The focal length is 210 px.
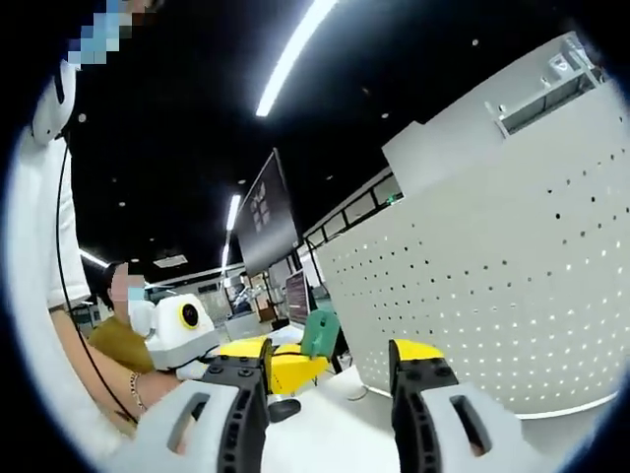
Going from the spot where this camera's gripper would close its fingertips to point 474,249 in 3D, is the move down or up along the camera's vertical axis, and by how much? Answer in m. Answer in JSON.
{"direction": "up", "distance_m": 0.047}

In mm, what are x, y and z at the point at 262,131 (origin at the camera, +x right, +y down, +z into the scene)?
(-761, -1305, 2125)

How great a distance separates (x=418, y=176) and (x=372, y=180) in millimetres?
1412

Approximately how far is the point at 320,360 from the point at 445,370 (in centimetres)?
9.4

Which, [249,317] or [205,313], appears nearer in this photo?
[205,313]

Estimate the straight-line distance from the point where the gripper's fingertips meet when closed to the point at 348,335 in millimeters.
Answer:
352

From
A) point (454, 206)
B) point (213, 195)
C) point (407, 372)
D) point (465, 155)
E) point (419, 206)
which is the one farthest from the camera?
point (213, 195)

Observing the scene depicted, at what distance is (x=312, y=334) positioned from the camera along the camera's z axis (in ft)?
0.46

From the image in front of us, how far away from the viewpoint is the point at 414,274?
0.885ft

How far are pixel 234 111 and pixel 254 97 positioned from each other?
0.862 ft

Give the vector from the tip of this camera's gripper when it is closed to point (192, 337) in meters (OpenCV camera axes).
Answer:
(-0.139, 0.035, 0.024)

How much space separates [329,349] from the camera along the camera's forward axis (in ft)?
0.46

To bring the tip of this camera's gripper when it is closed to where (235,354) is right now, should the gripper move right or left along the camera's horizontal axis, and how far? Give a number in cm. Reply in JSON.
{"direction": "left", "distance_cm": 5.4}

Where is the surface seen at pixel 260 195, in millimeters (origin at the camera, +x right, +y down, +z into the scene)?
(-268, -188, 795)

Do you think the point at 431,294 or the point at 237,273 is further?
the point at 237,273

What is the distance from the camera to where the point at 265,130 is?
2.13 meters

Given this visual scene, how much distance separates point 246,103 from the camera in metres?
1.65

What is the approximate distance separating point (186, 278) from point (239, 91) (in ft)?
16.41

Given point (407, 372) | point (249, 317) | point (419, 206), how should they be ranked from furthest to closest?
1. point (249, 317)
2. point (419, 206)
3. point (407, 372)

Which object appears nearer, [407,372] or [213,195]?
[407,372]

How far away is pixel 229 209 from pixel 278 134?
164.6 cm

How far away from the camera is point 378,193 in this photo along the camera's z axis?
12.829ft

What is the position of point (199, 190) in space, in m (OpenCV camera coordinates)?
(-1.922, -0.777, 2.647)

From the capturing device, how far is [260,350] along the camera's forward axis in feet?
0.28

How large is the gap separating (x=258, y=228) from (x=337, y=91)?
195.2 cm

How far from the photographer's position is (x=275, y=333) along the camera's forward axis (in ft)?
2.97

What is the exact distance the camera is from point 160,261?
4.04 metres
